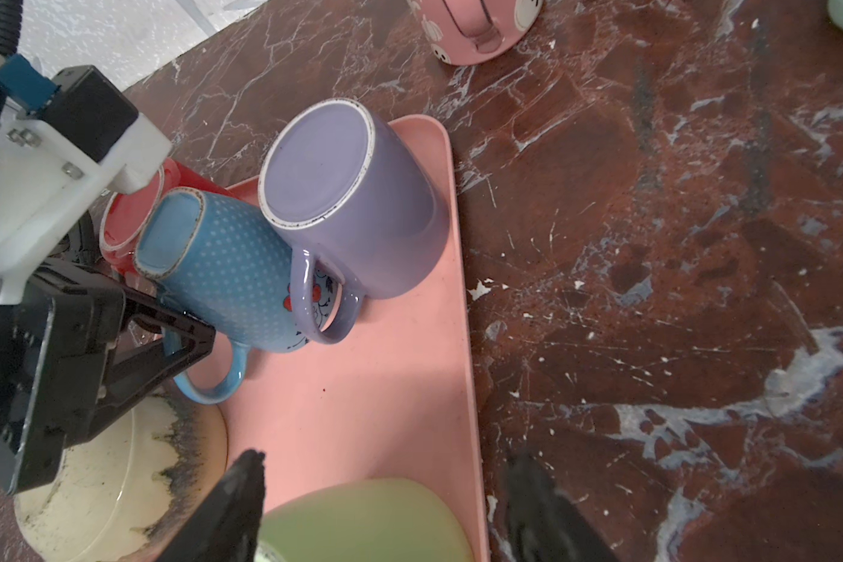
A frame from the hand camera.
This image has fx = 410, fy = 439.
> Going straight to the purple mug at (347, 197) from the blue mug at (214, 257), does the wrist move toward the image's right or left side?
right
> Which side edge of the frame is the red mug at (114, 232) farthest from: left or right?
right
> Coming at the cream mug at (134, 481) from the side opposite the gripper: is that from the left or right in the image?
left
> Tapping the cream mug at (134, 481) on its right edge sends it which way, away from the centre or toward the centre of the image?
away from the centre
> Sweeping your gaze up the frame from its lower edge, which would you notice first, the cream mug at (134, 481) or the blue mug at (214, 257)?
the cream mug
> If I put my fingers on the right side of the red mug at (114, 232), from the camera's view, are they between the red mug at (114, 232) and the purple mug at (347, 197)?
yes
